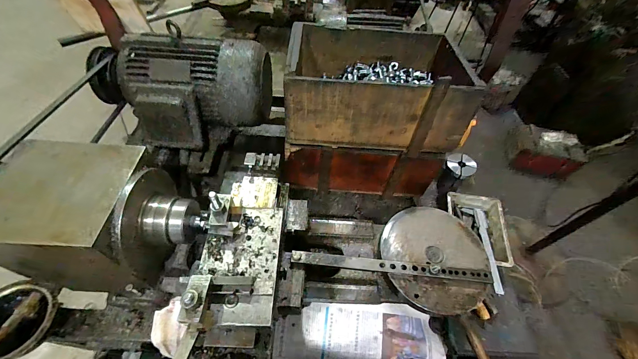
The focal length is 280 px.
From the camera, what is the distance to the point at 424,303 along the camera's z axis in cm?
44.6

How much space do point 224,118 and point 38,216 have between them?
14.61 inches

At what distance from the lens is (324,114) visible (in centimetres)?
53.0

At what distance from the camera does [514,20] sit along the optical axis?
0.637 metres

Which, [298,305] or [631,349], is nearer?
[298,305]

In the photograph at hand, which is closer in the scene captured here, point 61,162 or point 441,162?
point 61,162

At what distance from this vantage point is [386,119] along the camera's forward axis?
1.754 feet

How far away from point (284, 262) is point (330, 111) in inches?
11.22

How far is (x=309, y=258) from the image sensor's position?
0.468m

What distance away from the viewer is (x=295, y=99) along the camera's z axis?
1.659ft

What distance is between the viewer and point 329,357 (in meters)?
0.516

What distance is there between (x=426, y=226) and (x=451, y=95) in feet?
0.784

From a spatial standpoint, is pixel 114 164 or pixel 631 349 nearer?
pixel 114 164

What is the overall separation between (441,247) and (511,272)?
117.8 cm

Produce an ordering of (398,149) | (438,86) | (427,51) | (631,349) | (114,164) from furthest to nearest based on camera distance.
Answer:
1. (631,349)
2. (427,51)
3. (398,149)
4. (438,86)
5. (114,164)

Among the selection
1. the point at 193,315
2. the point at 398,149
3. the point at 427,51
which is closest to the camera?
the point at 193,315

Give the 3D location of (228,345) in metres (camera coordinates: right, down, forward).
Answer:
(-0.126, 0.230, 0.389)

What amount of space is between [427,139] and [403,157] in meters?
0.069

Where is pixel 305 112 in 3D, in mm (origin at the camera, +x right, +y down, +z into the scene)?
(-26, -125, 526)

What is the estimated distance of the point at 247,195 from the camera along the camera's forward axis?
1.727 ft

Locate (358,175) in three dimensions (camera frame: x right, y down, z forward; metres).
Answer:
(0.093, -0.010, 0.664)

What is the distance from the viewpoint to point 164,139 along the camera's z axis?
0.598m

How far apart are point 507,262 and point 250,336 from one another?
1.799ft
